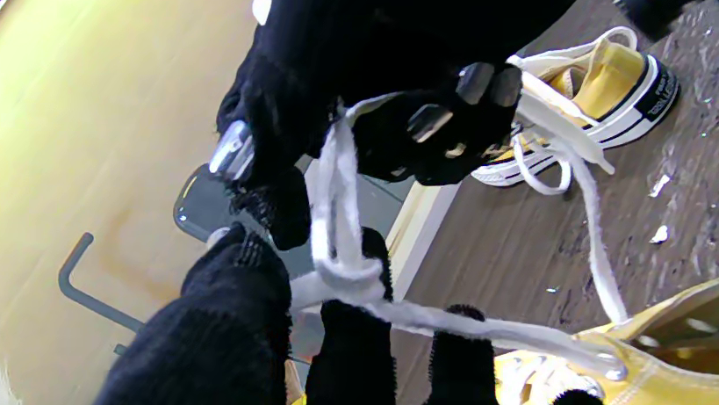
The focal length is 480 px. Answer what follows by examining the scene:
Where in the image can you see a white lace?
[338, 195]

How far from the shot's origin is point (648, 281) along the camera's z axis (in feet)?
0.859

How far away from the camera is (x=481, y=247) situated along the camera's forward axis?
0.435m

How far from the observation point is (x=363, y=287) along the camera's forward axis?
11.1cm

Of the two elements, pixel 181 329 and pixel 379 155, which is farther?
pixel 379 155

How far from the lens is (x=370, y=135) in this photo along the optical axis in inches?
5.74

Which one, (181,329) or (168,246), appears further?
(168,246)

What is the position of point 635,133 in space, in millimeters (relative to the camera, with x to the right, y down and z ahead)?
(192, -47, 342)

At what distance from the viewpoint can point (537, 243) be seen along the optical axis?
36.8 cm

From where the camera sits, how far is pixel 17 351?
45.6 cm

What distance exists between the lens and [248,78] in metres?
0.122

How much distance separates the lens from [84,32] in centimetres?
50.8

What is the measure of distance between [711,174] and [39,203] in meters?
0.561

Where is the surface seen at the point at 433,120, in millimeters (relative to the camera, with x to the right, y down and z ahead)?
(22, -25, 148)

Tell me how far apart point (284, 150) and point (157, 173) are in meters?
0.441

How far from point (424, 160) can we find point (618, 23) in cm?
40.7

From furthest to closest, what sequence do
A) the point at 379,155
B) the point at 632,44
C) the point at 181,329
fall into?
1. the point at 632,44
2. the point at 379,155
3. the point at 181,329
